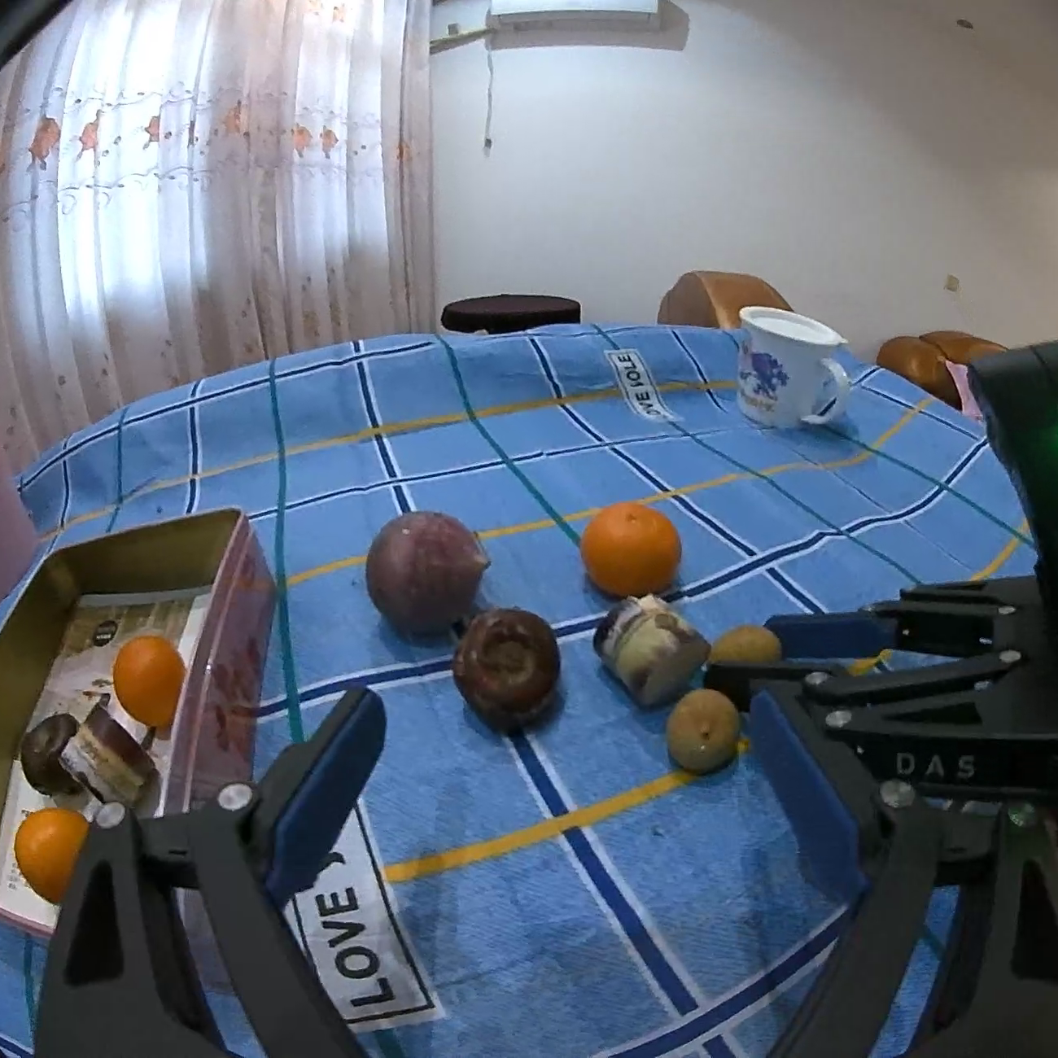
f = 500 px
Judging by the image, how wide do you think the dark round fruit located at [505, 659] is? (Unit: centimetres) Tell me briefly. Best guess: 3.7 cm.
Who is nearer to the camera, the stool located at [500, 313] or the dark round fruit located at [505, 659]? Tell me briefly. Closer: the dark round fruit
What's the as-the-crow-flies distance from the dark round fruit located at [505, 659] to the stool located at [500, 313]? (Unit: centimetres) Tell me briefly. Around 198.8 cm.
